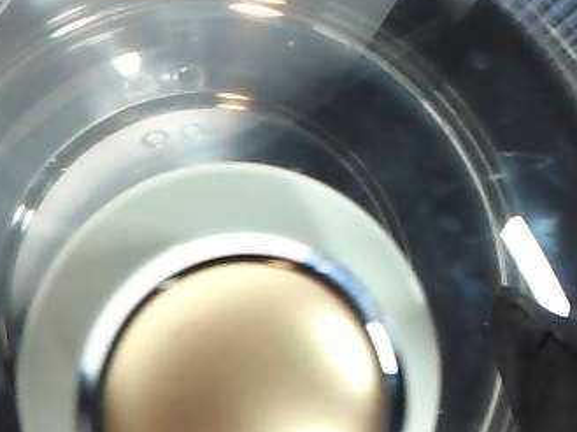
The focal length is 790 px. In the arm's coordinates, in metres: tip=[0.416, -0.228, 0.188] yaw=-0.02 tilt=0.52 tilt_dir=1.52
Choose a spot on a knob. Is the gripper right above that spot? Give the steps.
Knob: at (239, 387)
Going straight down, the gripper lands at: (225, 318)
Offset right in the picture ≈ 0.001 m
Offset up in the picture ≈ -0.008 m
Picture right, in the arm's axes = (cos(yaw), sin(yaw)) = (cos(-0.02), sin(-0.02)) = (1.000, -0.020)
Picture up, in the arm's axes = (-sin(yaw), cos(yaw)) = (0.020, 1.000)
Move = offset right × picture right + offset up × picture up = 0.001 × (1.000, -0.020) + (-0.008) × (0.020, 1.000) = (0.001, -0.008) m
Goal = tip + move = (0.416, -0.228) + (0.001, -0.008) = (0.417, -0.236) m
Length of the move = √(0.001² + (-0.008)²) = 0.008 m
Lined up (within 0.02 m)? 0.008 < 0.02, so yes
